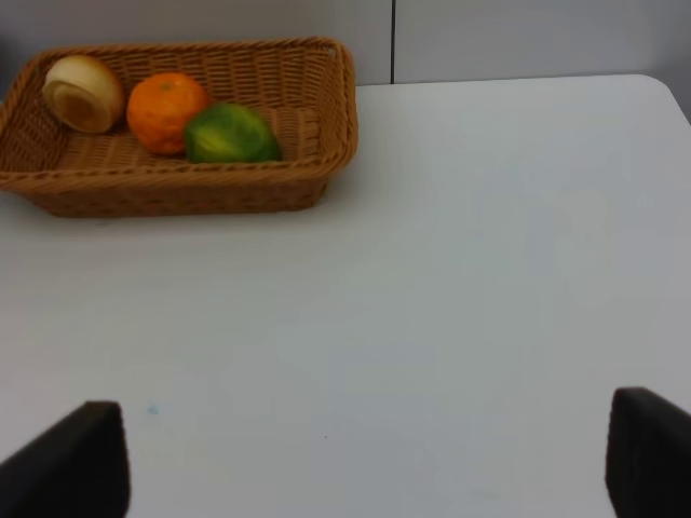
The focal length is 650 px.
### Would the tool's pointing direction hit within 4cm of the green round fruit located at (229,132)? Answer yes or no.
No.

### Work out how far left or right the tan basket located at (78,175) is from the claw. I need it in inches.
left 7.9

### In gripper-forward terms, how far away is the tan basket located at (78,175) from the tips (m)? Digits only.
0.377

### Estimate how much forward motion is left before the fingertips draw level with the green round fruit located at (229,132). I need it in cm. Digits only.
40.8

